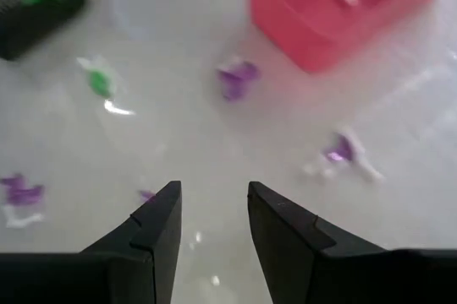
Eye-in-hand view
To land the fingertips on the black basket at (3,25), translate the gripper 22.5cm left, 7.9cm up and 23.9cm forward.
To land the fingertips on the pink bin at (310,26), translate the gripper 8.0cm right, 7.1cm up and 14.1cm forward.
